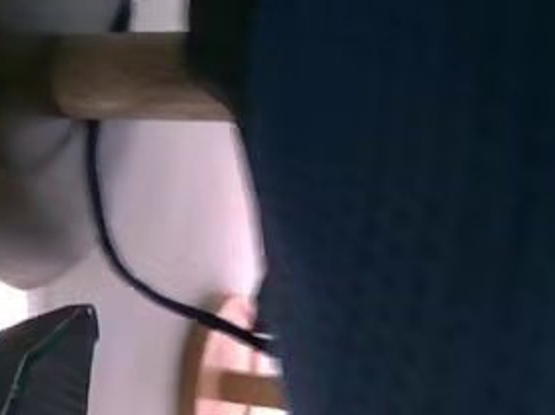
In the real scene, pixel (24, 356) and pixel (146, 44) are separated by 13.8 centimeters, point to point.
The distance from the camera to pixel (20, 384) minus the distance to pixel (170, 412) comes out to -31.1 centimeters.
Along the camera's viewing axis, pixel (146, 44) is 20.1 centimeters out.
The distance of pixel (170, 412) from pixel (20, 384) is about 32.4 centimeters.
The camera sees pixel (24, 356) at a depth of 7.5 centimeters.
